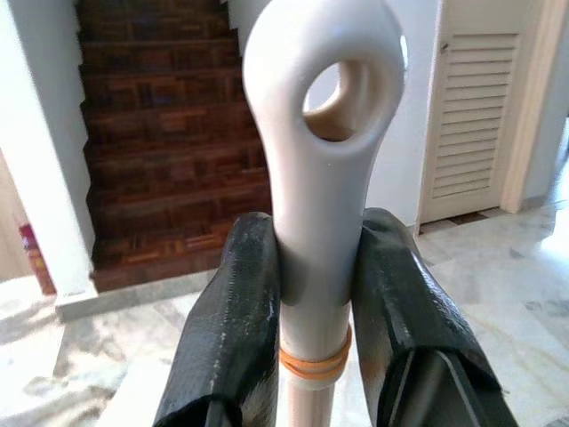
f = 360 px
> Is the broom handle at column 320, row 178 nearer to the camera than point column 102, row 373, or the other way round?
It looks like the broom handle at column 320, row 178 is nearer.
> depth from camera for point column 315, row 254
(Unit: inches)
Estimated at 3.1 inches.
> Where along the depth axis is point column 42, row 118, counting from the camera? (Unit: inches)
Point column 42, row 118 sits about 40.0 inches away.
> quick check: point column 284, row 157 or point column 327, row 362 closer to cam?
Point column 284, row 157.
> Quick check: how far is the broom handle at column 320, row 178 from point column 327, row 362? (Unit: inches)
I'd say 2.6 inches.
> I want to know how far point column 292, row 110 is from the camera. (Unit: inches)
Point column 292, row 110 sits about 2.5 inches away.
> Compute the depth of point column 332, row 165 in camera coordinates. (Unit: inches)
2.6 inches.
